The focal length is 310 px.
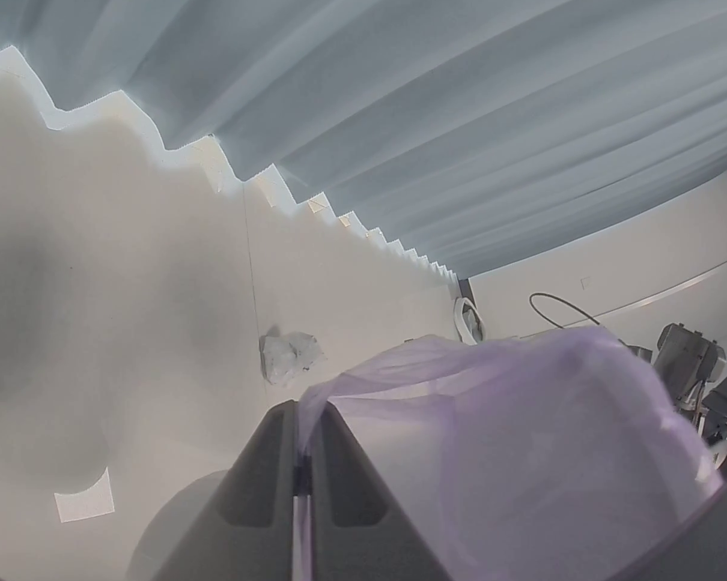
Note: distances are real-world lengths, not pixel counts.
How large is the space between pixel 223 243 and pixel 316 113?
0.300 meters

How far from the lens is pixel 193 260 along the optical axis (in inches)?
19.04

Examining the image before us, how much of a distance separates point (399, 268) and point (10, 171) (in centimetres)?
130.1

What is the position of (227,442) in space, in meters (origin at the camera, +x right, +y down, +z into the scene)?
(-0.211, 0.259, 0.463)

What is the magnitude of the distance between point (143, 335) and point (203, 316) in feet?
0.369

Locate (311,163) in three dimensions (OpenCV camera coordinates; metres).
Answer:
(-0.114, -0.293, 0.678)

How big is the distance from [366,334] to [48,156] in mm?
885

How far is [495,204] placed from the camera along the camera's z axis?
1.193 metres

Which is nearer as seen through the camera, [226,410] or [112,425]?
[112,425]

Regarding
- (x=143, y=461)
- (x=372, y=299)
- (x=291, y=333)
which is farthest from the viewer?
(x=372, y=299)

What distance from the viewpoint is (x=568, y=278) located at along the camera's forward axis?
2.123 meters

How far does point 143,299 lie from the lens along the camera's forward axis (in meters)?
0.391

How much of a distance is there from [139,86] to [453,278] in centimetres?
225.6

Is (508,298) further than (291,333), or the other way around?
(508,298)

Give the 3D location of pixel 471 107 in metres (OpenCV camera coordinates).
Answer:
(0.230, -0.351, 0.553)

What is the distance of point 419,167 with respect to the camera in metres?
0.802

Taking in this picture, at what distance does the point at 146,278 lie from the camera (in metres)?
0.400

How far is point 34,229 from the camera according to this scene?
0.257m

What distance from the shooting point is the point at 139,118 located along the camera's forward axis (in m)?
0.415

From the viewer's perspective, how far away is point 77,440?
0.876ft

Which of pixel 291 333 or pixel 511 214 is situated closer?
pixel 291 333

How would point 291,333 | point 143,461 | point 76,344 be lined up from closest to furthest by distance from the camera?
point 76,344 → point 143,461 → point 291,333

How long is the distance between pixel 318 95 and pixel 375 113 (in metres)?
0.161
